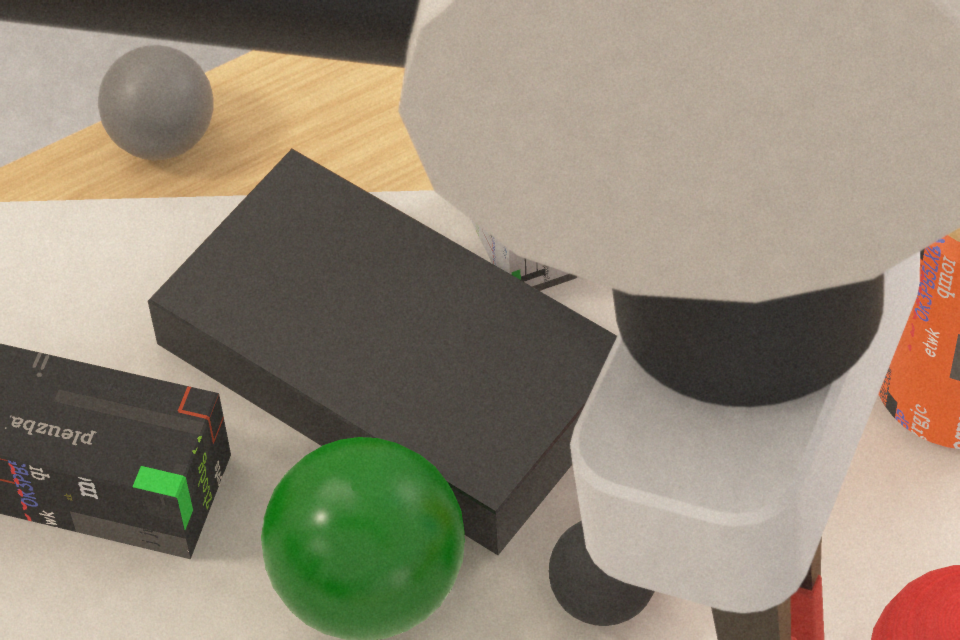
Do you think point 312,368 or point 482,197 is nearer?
point 482,197

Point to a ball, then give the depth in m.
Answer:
(155, 102), 1.022 m

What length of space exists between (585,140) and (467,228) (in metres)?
0.54

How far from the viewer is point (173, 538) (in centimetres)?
94.6

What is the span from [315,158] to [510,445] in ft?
0.55

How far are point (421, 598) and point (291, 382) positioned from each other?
0.10 metres

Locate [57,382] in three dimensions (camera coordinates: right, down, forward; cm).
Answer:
(-14.3, 2.1, 94.8)

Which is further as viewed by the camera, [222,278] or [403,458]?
[222,278]

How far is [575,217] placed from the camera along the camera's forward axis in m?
0.51

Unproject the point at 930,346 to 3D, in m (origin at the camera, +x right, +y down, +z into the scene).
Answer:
(0.148, 0.009, 0.924)

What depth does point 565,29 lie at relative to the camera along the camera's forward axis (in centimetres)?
46.4

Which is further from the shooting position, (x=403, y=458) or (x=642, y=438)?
(x=403, y=458)

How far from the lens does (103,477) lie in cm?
92.7

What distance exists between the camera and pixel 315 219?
3.278 feet

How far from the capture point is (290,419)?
38.55 inches

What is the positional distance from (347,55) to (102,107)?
543mm

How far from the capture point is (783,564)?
0.59 meters

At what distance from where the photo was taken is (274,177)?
1.01m
